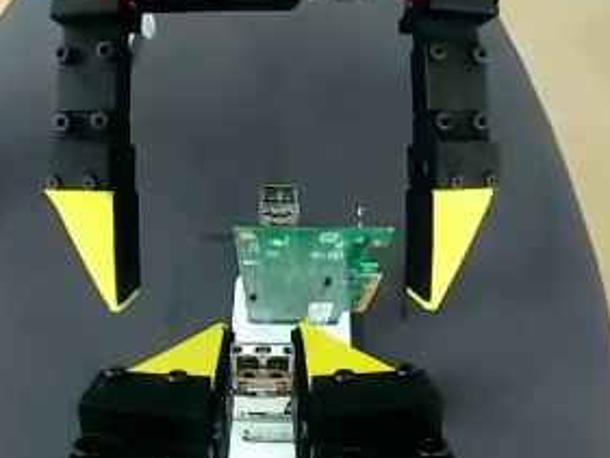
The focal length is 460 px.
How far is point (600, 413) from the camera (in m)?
0.24
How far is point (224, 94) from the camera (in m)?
0.43
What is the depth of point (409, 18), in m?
0.13
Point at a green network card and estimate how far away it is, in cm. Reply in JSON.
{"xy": [313, 268], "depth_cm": 21.0}
